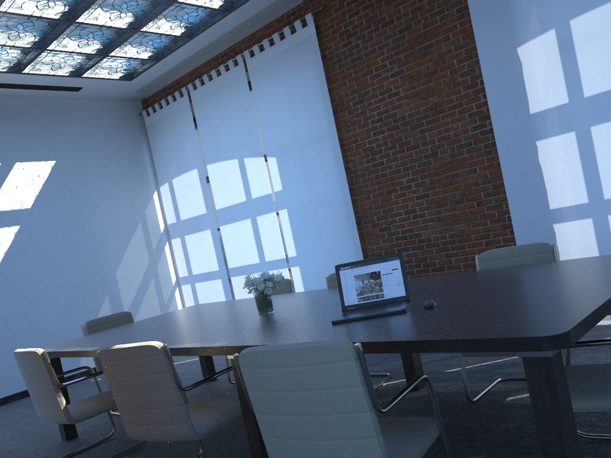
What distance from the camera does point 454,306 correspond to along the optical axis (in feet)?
8.85

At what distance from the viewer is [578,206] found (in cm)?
491

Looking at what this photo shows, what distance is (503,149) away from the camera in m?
5.29

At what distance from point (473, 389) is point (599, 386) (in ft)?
5.20

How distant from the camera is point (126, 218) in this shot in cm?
876

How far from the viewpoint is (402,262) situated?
310 centimetres

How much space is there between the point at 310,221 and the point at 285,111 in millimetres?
1397

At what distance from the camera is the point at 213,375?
122 inches

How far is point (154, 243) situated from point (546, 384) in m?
7.83

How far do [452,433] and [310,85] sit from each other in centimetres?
462

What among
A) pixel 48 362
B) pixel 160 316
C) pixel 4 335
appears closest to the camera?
pixel 48 362

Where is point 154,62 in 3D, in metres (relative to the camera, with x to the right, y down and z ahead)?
(-2.04, -2.24, 7.78)

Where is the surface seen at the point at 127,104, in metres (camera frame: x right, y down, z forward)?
(-2.83, -1.98, 9.11)

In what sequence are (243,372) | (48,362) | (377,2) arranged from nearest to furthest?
(243,372) → (48,362) → (377,2)

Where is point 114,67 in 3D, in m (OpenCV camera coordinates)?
(-2.54, -2.14, 7.64)

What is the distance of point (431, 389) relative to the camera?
7.61 ft

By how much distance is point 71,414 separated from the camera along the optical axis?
12.9 feet

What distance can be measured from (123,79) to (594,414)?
7.30 meters

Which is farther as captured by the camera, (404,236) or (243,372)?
(404,236)

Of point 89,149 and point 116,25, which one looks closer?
point 116,25

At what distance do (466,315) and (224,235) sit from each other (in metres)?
6.09

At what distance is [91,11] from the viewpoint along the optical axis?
19.5ft

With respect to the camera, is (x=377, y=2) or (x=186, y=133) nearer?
(x=377, y=2)
